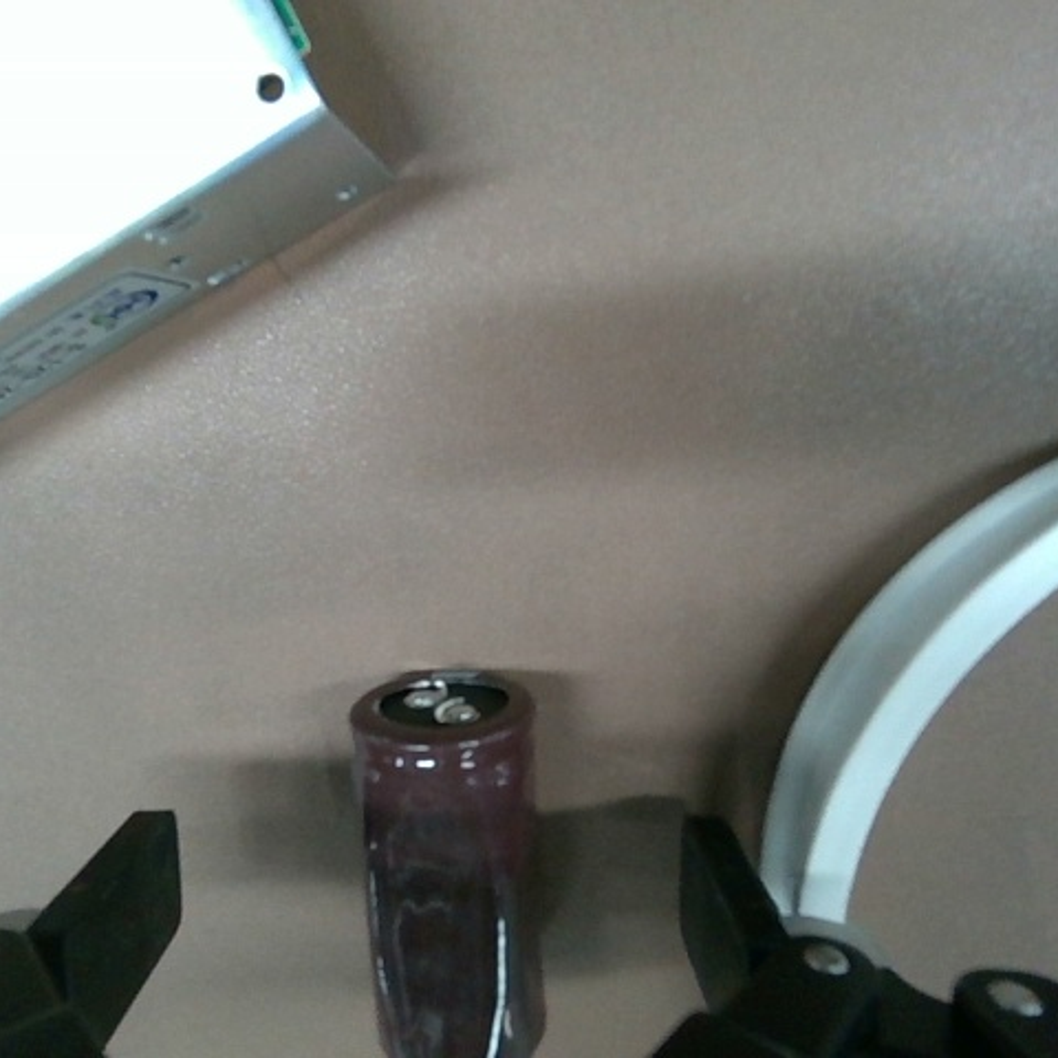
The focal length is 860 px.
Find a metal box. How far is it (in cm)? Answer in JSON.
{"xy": [14, 181], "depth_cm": 10.6}
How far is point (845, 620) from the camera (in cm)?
14.3
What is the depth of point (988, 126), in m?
0.126
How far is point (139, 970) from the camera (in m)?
0.134
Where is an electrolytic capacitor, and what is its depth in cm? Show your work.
Position in the image: (444, 765)
Edges: (367, 869), (535, 862)
Size in the image = sqrt((535 - 367)**2 + (869 - 862)**2) = 168 px
Real size ~ 2.7 cm
Distance = focal length * real size / size in the image = 860 * 2.7 / 168 = 13.8 cm
